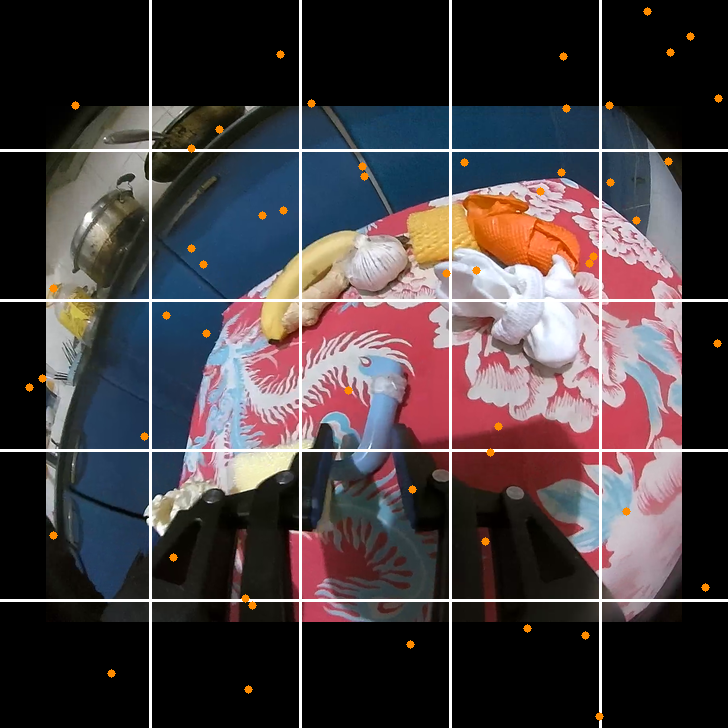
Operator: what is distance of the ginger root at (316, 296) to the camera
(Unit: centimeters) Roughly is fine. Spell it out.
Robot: Twenty centimetres.
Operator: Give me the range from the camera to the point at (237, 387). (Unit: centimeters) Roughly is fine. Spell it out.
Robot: Twenty-three centimetres.
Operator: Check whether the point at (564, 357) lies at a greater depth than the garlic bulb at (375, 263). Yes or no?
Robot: No.
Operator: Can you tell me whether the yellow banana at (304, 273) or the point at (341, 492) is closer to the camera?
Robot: The point at (341, 492).
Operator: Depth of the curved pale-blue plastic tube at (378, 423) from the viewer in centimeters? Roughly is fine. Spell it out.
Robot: Thirteen centimetres.
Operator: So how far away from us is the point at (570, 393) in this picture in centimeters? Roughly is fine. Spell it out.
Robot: Nine centimetres.
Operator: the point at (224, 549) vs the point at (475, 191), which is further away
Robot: The point at (475, 191).
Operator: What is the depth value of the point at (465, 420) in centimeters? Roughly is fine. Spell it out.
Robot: Twelve centimetres.
